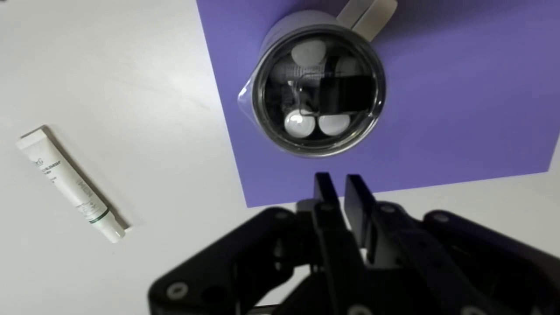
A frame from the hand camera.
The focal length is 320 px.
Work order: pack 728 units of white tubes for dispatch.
For the log: distance between the point near (284,89) and point (71,117)?
Answer:
The distance of the point near (284,89) from point (71,117) is about 229mm.
Find which of point (242,231) and point (71,117) lies farther from the camera.
Answer:
Of point (242,231) and point (71,117), the more remote from the camera is point (71,117).
In this picture, how far from the camera is point (217,109)?
Answer:
In this image, the depth of point (217,109) is roughly 309mm.
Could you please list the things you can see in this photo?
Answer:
There is a cup-like container with a handle, a purple sheet, a small white tube, a pale surface and a black gripper.
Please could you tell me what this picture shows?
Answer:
A black robotic gripper is seen from above a pale surface, with a shiny-topped cup-like container on a purple sheet and a white tube lying off to the left.
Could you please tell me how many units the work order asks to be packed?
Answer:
728 units
Of the two, point (527,98) and the point near (284,89), which one is farther back?
Answer:
Seen from the camera, of point (527,98) and the point near (284,89) the further one is point (527,98).
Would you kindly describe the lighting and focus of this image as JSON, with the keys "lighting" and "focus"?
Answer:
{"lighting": "adequate, with soft shadows and some reflections", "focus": "slightly soft"}
